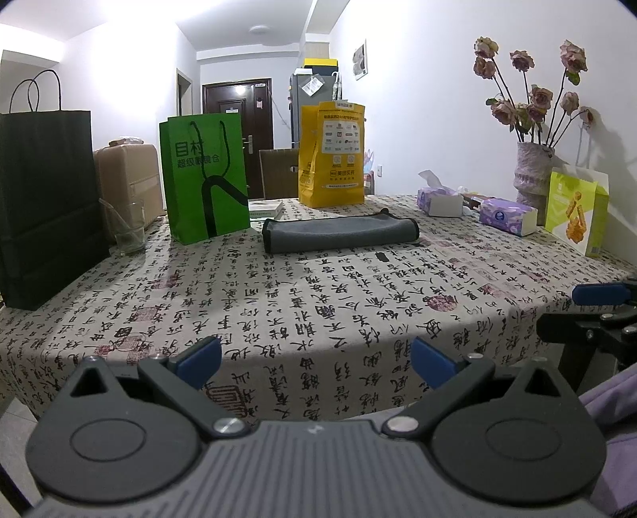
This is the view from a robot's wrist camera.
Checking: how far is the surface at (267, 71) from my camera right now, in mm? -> 4156 mm or so.
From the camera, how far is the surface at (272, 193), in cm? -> 153.0 cm, roughly.
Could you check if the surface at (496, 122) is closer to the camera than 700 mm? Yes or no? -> no
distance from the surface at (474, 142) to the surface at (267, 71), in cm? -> The distance is about 437.1 cm.
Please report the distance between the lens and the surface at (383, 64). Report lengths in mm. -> Somewhere near 1793 mm.
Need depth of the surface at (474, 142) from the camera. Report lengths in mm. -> Maybe 1071 mm.
